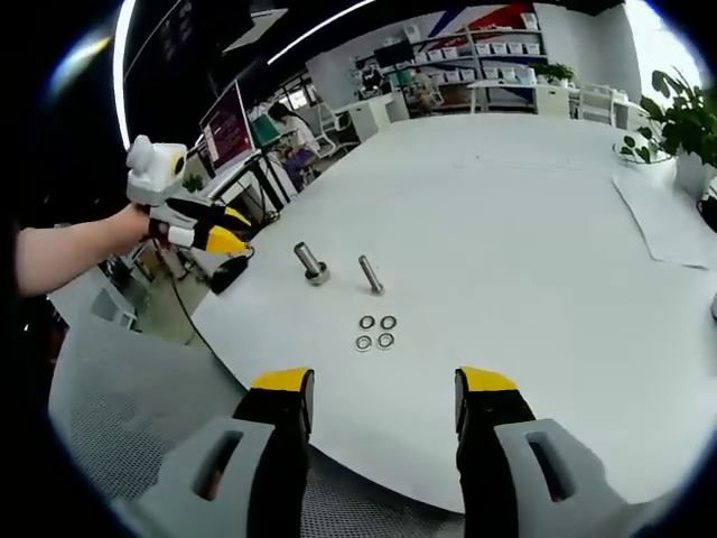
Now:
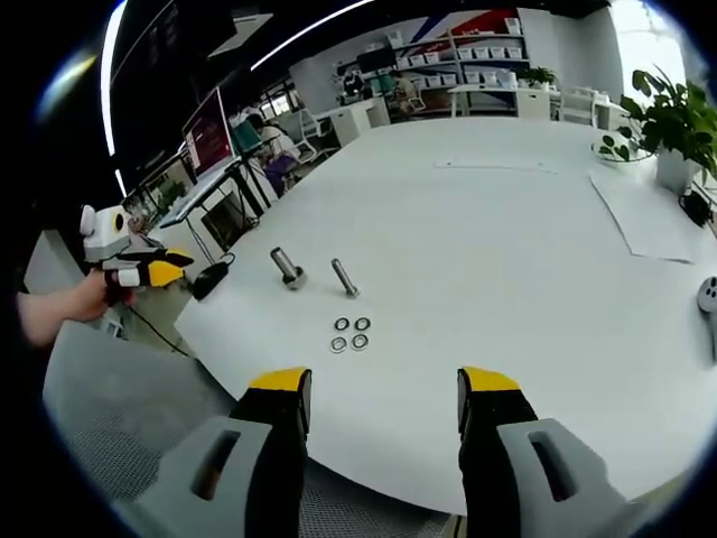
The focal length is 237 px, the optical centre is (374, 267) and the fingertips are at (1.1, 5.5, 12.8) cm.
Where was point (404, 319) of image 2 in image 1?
[431, 319]
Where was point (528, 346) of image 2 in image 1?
[545, 350]
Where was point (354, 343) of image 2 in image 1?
[379, 342]
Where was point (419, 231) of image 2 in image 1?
[444, 228]
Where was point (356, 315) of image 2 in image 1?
[382, 313]
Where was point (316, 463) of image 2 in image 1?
[332, 460]
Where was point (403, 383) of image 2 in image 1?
[428, 384]
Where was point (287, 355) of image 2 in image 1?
[307, 353]
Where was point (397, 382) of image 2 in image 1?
[421, 383]
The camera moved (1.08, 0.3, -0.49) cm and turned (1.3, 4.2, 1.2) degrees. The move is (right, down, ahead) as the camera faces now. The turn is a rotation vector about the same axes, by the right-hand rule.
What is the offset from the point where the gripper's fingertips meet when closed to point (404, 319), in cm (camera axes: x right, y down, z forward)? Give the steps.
Match in image 1: (431, 319)
Lens distortion: too large to triangulate
Depth by eye ~ 25.1 cm
Right of the camera ~ 3.3 cm
Down from the camera ~ 5.7 cm
From the fingertips = (right, down, depth) - fingertips = (3.3, 5.7, 25.1) - (1.1, 5.5, 12.8) = (2.2, 0.2, 12.3) cm
Would closing now pinch that exact spot? no
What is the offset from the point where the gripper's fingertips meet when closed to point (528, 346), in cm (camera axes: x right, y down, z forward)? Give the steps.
Match in image 1: (545, 350)
Lens distortion: too large to triangulate
Depth by eye ~ 18.2 cm
Right of the camera ~ 14.7 cm
Down from the camera ~ 7.6 cm
From the fingertips = (right, down, depth) - fingertips = (14.7, 7.6, 18.2) - (1.1, 5.5, 12.8) = (13.6, 2.1, 5.4) cm
Would closing now pinch that exact spot? no
